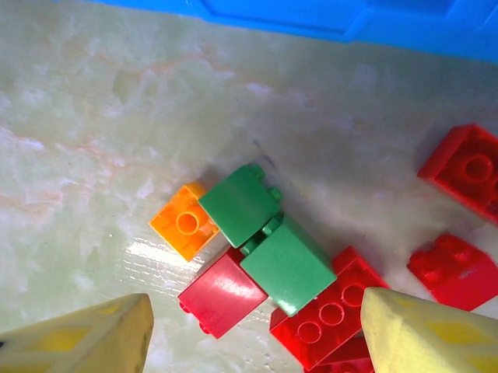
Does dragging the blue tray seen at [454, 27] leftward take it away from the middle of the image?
No.

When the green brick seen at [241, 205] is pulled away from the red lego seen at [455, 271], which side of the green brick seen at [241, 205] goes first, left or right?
Left.

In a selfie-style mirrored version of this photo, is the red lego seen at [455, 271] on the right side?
No.

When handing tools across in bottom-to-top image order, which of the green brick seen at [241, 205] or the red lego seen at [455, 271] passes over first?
The red lego.

